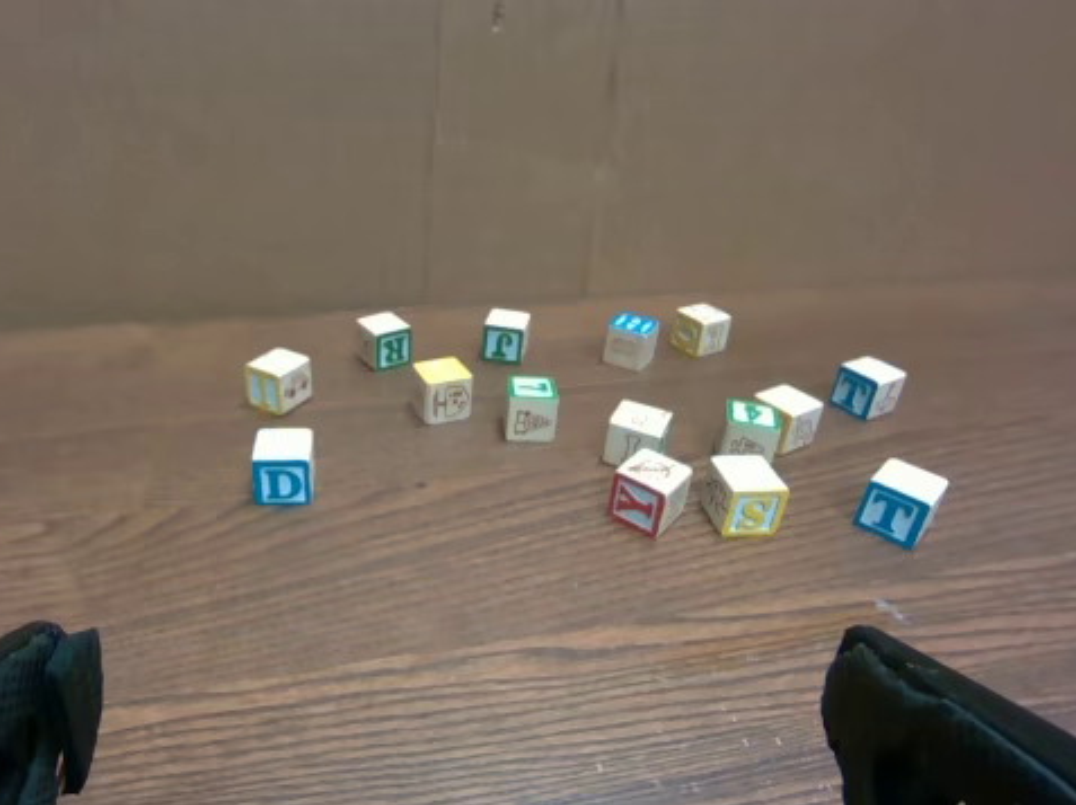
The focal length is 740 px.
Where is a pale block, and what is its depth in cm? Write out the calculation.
Pixel: (641, 425)
Opposite edges: (607, 430), (669, 442)
Size in the image = √((669 - 607)² + (442 - 430)²) = 63 px
Real size ≈ 3.5 cm
Distance = focal length × real size / size in the image = 740 × 3.5 / 63 = 41.1 cm
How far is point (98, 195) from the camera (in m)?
0.54
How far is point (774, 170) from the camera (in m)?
0.64
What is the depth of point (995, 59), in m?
0.64
